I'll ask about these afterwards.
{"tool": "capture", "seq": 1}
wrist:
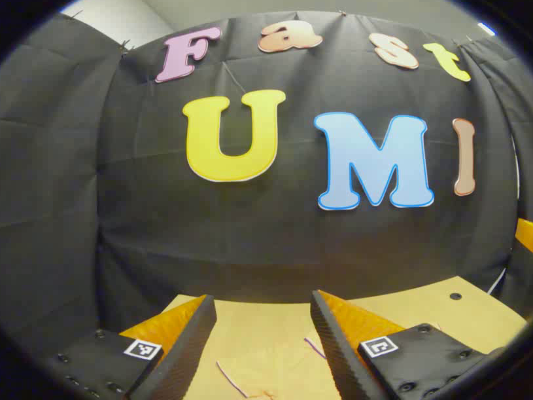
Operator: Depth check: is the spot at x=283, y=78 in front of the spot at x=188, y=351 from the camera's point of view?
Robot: No
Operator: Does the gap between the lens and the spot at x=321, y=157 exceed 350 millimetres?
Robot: Yes
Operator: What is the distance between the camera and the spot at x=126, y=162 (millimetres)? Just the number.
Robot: 711
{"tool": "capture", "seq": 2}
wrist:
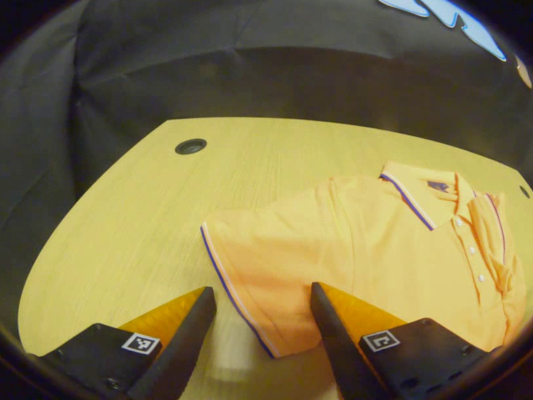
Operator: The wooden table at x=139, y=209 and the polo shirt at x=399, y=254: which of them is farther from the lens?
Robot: wooden table
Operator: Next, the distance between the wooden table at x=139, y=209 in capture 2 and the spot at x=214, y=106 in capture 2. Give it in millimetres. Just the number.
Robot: 337
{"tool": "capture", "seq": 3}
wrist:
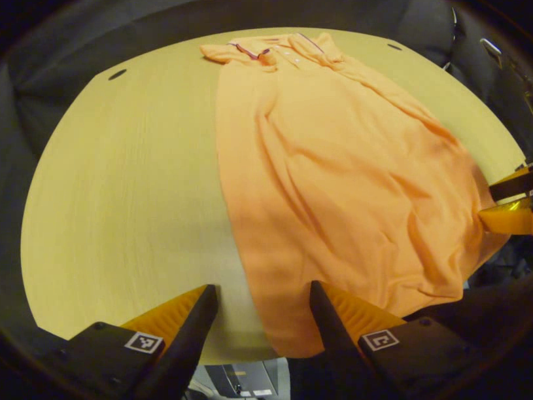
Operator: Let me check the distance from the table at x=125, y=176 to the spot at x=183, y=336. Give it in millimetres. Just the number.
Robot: 201
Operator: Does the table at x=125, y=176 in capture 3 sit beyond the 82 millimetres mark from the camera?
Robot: Yes
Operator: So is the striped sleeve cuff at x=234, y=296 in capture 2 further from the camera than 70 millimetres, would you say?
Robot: Yes
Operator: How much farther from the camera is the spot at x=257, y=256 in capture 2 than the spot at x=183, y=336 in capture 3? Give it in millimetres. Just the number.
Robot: 104
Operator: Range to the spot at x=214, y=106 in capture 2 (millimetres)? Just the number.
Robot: 437
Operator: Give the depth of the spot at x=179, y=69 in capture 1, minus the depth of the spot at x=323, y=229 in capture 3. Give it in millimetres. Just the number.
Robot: 565
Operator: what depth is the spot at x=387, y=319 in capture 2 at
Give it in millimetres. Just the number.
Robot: 82
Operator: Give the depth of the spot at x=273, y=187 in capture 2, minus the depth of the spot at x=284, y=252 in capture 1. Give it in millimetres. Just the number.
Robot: -398
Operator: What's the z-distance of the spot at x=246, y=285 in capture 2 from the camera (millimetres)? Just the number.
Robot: 155
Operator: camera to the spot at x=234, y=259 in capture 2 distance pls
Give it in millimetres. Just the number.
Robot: 173
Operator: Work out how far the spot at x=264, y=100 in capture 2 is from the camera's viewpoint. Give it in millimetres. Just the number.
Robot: 408
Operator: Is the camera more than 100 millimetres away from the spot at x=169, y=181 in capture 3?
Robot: Yes
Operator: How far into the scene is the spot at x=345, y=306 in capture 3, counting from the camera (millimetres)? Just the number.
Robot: 102
